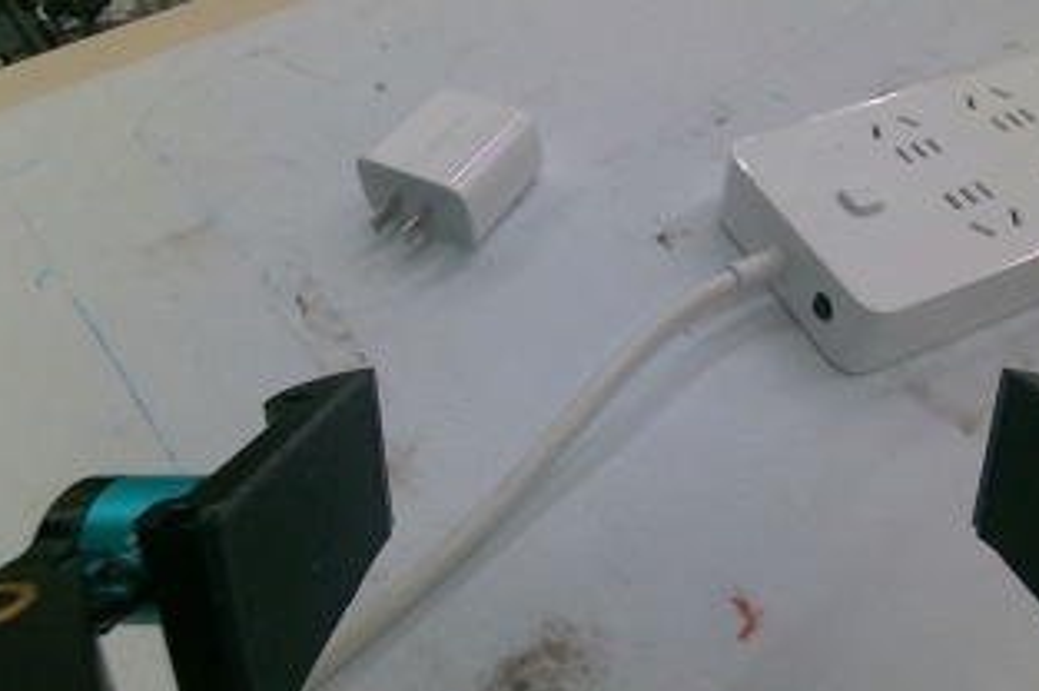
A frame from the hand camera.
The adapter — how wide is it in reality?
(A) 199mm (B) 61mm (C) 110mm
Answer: B
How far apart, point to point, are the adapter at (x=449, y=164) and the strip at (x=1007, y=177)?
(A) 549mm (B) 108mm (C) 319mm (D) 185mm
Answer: D
